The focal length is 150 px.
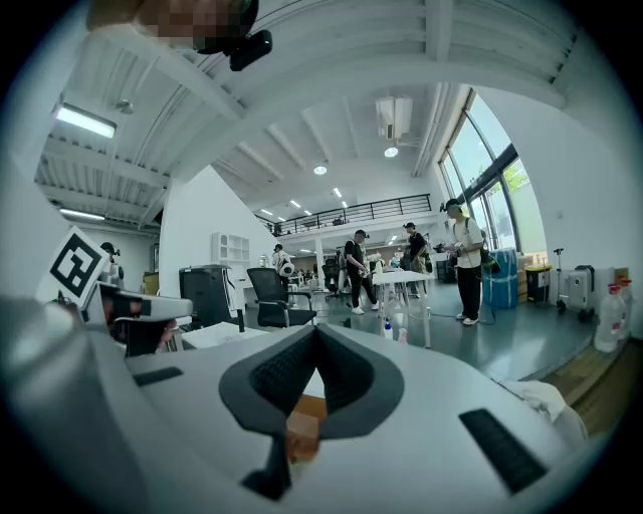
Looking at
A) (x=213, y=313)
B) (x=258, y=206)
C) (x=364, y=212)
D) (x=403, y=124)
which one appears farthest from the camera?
(x=258, y=206)

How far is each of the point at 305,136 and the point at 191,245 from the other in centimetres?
520.9

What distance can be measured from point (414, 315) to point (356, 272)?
1203 mm

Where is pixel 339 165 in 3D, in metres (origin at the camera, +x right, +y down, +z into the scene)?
(0.751, -3.847, 6.090)

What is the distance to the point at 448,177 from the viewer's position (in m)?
3.949

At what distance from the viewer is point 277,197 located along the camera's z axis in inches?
272.39

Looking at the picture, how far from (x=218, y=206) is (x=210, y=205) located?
0.221 meters

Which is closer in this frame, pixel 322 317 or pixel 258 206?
pixel 322 317

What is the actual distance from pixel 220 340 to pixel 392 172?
7.112 metres

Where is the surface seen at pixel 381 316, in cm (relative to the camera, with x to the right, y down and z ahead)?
(95.0, 102.4, 223.7)

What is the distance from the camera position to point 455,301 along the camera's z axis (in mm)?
2210

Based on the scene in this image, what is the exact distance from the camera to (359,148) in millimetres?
5229

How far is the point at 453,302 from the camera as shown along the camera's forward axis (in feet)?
7.213

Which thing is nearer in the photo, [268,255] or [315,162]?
[268,255]

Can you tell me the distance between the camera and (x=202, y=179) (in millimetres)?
2749

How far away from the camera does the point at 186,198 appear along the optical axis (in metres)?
2.381

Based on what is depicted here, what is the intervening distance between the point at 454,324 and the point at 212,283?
10.339ft

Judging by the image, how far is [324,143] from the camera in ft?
16.517

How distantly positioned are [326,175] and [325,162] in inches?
22.89

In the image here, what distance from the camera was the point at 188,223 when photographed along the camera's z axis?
7.973ft

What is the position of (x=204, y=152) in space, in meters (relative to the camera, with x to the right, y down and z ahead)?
(-1.331, -1.145, 1.276)

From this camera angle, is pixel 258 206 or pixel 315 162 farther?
pixel 258 206

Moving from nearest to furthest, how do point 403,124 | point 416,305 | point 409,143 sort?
point 416,305 < point 403,124 < point 409,143
